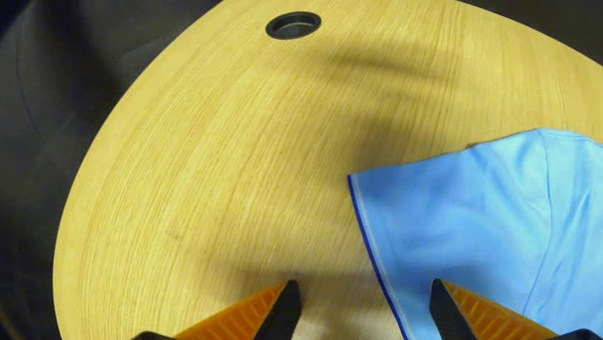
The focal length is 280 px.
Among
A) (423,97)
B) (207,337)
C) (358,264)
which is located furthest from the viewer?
(423,97)

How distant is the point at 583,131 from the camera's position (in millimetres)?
136

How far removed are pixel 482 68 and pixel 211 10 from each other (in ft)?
1.104

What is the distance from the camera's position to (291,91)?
0.665ft

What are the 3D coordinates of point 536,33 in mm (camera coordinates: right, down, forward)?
(265, -201, 193)

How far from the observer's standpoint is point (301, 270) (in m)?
0.150

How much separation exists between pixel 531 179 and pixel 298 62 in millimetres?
210

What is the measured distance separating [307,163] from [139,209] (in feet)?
0.476

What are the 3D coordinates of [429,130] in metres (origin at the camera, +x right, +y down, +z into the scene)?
(0.086, -0.031, 0.168)

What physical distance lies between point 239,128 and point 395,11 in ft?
0.684

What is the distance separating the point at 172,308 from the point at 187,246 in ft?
0.186

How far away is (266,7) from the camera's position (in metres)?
0.267

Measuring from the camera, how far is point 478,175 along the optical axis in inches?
5.71

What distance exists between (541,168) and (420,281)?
0.128 meters

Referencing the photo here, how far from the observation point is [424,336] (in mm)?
116

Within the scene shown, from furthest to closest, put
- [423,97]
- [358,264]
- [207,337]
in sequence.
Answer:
[423,97]
[358,264]
[207,337]

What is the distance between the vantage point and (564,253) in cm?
11.1

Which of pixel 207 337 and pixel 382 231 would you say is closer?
pixel 207 337

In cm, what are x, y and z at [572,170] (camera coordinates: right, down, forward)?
(20.0, -0.4, 12.8)

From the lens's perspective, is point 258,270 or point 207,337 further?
point 258,270

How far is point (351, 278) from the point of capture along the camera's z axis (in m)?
0.143

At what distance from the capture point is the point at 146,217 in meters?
0.186

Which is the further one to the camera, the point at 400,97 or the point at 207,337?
the point at 400,97
